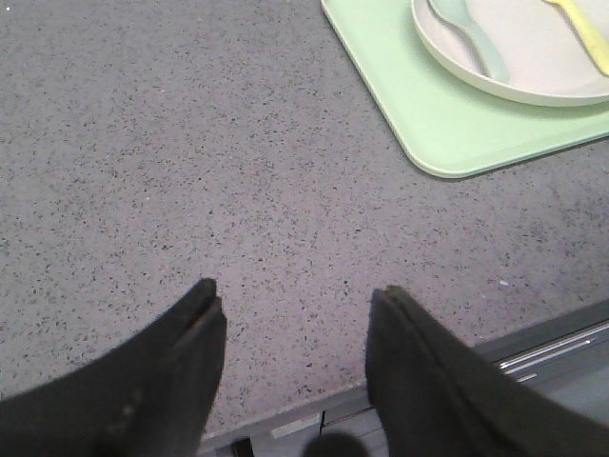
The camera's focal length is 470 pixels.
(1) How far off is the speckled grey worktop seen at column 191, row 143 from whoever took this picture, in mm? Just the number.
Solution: 380
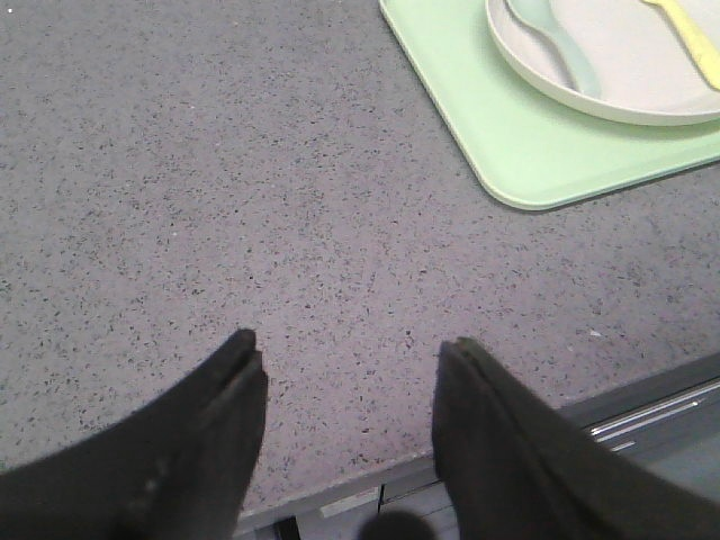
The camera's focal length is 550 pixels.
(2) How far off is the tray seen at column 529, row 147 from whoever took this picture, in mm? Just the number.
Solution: 386
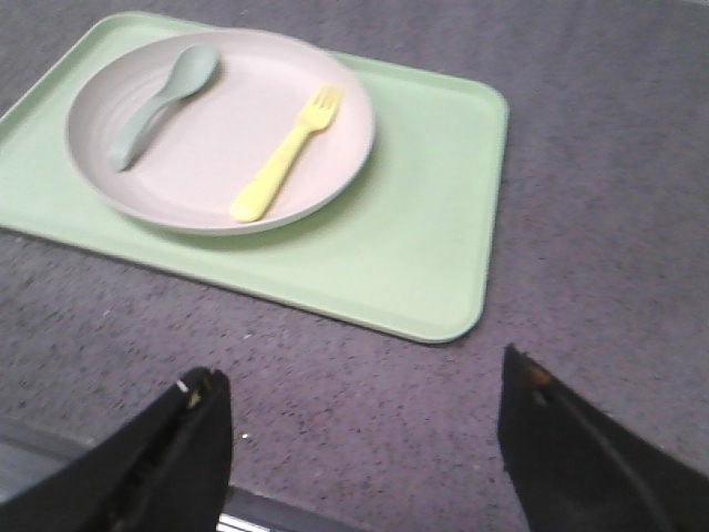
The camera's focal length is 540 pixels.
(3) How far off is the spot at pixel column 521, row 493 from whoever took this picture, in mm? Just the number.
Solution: 104
